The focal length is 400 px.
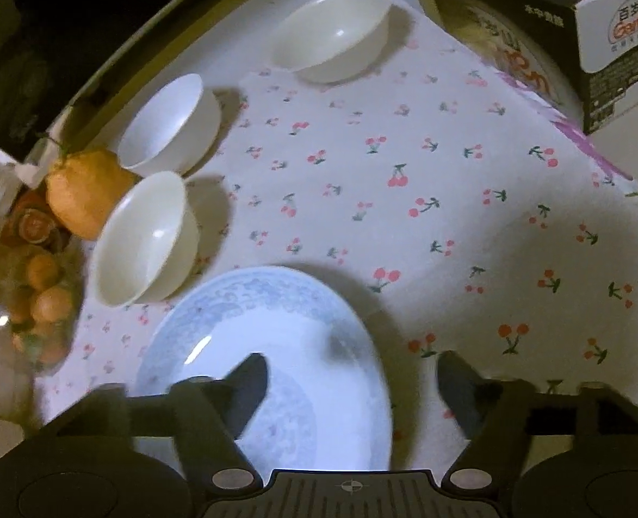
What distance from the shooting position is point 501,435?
0.066 meters

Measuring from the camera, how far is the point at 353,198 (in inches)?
9.80

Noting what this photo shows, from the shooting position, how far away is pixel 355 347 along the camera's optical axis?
185 mm

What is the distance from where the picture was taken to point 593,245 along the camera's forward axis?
160 mm

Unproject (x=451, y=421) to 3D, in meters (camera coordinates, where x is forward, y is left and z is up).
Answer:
(0.165, -0.058, -0.073)

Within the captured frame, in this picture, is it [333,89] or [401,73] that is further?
[333,89]

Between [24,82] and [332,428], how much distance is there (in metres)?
0.385

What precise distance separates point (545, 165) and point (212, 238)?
0.232 meters

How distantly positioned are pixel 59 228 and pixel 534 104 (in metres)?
0.479

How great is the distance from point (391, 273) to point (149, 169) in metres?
0.233

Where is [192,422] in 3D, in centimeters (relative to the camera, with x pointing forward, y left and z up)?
(7.5, 2.6, -3.3)

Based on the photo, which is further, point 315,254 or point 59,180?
point 59,180

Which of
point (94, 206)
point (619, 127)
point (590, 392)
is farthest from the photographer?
point (619, 127)

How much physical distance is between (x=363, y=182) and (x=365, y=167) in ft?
0.042

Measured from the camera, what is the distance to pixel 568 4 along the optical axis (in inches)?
12.81

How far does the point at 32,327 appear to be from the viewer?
350 mm

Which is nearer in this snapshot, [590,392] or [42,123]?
[590,392]

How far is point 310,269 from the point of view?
0.792ft

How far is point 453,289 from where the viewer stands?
0.192 m

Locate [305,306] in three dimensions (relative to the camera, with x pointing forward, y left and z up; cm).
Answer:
(21.2, 0.7, -2.5)

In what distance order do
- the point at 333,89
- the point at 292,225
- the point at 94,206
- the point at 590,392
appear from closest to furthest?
the point at 590,392 < the point at 292,225 < the point at 333,89 < the point at 94,206

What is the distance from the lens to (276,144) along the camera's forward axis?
1.031 feet

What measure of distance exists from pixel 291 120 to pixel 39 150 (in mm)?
299
